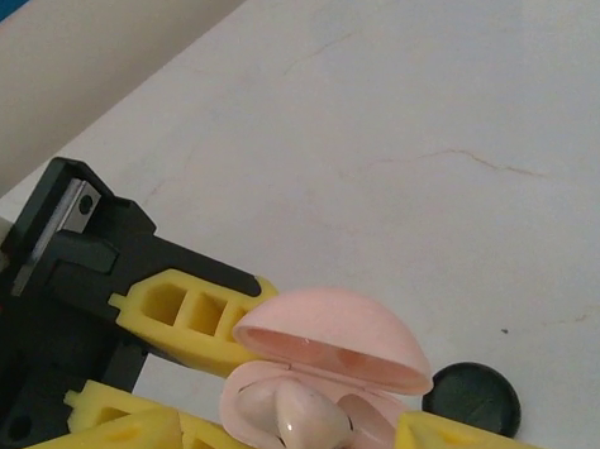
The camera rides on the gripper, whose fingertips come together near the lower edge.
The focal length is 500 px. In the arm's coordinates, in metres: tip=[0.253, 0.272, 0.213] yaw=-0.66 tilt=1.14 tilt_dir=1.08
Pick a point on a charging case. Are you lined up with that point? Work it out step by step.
Charging case: pixel (332, 340)
Spot straight below the gripper: (306, 447)
Gap right in the picture: about 0.008 m
Gap up in the picture: about 0.020 m
Picture right, in the arm's axes = (cos(yaw), sin(yaw)) = (cos(-0.66), sin(-0.66)) = (0.790, -0.613)
Picture up, in the arm's axes = (-sin(yaw), cos(yaw)) = (0.613, 0.790)
Move = gap right * picture right + gap up * picture up = 0.008 * (0.790, -0.613) + 0.020 * (0.613, 0.790) = (0.019, 0.011) m
Target = tip + move = (0.253, 0.272) + (0.019, 0.011) = (0.272, 0.283) m
Distance to move = sqrt(0.019^2 + 0.011^2) = 0.022 m
Lined up (within 0.02 m)? 0.022 >= 0.02, so no
